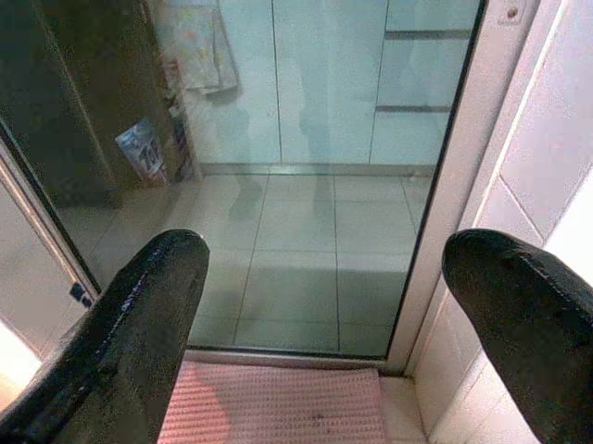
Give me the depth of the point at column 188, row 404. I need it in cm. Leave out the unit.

78

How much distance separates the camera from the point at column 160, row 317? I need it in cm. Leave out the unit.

7

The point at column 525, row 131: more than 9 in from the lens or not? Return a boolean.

true

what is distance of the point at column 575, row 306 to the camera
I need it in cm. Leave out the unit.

6

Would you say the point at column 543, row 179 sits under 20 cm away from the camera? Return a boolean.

false

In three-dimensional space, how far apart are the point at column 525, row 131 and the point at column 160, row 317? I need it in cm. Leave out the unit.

44

